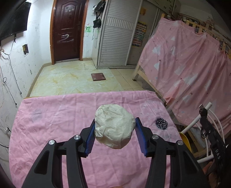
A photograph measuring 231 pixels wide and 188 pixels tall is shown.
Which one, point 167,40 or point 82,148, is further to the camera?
point 167,40

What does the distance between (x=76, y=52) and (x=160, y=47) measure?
82.01 inches

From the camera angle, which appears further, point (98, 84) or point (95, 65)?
point (95, 65)

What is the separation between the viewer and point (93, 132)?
3.72 inches

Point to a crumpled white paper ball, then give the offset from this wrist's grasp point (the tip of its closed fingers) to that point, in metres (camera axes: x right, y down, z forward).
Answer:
[114, 125], offset (-0.001, -0.006, -0.040)

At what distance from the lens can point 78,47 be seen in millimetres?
1966

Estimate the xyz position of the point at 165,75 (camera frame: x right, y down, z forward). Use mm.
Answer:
(781, -364, 1210)

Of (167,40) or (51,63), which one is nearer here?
(167,40)

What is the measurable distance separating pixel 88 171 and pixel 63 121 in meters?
0.14

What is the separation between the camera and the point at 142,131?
3.35 inches

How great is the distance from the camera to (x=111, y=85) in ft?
5.32

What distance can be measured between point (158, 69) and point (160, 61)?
0.13m

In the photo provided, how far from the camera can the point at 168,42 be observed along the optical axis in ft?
3.36

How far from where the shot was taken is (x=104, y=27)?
1309mm

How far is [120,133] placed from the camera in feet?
0.28

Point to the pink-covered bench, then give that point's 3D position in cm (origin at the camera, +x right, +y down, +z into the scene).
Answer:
[50,123], at (-18.4, 6.9, 19.2)

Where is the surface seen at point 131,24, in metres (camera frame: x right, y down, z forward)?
(0.345, -1.631, 1.418)

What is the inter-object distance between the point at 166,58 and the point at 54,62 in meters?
2.63

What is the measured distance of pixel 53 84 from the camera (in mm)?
1365
